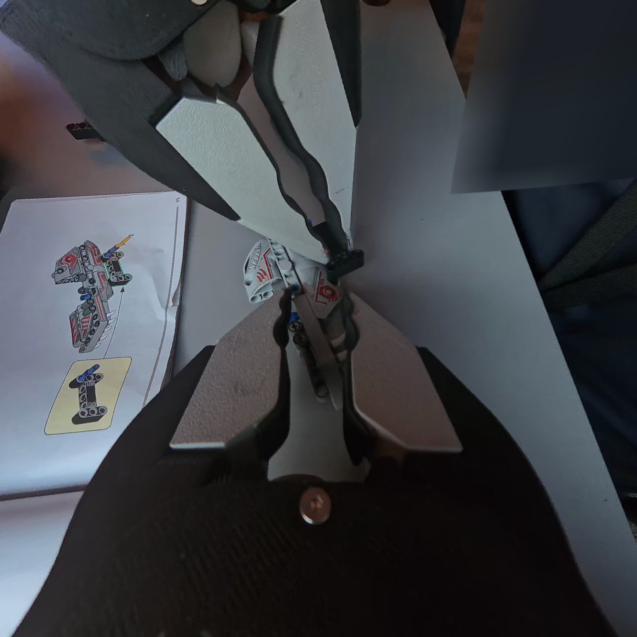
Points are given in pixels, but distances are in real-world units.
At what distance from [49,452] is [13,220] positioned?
6.75 inches

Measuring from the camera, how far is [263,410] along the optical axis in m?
0.072

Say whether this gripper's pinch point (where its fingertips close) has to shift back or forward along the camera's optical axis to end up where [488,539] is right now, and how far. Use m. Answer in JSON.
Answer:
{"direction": "back", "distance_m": 0.107}

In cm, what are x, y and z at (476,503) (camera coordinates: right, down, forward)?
(3.2, 3.7, 5.4)

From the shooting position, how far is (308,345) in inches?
5.56

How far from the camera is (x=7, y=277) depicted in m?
0.174

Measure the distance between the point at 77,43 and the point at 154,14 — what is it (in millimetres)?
20

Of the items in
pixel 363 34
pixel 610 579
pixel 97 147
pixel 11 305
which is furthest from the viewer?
pixel 363 34

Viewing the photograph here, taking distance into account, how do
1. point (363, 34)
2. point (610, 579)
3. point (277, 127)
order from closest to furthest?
point (277, 127), point (610, 579), point (363, 34)

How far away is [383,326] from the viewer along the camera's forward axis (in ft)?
0.344

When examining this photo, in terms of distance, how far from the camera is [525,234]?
207mm

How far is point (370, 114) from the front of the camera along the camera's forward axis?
241mm

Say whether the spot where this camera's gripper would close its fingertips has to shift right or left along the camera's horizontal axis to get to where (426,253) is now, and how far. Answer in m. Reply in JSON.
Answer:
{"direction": "right", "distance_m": 0.077}

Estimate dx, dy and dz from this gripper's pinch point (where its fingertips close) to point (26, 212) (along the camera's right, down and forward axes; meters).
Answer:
(-0.210, -0.061, 0.040)

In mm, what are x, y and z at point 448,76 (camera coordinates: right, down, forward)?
(128, -240, 265)

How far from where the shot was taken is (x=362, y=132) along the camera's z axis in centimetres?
23.3

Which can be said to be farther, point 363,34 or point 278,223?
point 363,34

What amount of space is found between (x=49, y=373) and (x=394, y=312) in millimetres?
202

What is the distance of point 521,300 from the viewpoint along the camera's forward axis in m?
0.179

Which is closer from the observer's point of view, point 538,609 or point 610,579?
point 538,609

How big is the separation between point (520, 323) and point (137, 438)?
206 millimetres

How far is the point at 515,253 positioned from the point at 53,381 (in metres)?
0.300

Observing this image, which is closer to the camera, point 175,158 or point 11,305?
point 175,158

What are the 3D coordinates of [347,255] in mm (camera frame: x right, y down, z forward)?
(17, -36, 154)

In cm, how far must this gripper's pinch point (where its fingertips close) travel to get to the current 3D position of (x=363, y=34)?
32.3

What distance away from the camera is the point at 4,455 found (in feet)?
0.421
